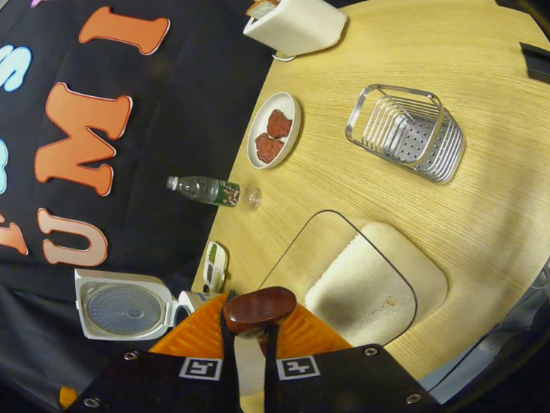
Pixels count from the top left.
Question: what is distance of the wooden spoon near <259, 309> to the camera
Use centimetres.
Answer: approximately 10.6 centimetres

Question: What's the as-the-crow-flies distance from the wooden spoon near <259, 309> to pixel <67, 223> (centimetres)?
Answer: approximately 92.2 centimetres

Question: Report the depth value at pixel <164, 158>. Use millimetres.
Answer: approximately 705 millimetres

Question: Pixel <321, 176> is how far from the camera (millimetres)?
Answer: approximately 400 millimetres

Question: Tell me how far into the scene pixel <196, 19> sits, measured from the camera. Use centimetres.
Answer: approximately 50.1 centimetres

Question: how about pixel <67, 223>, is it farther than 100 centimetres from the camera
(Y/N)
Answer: N

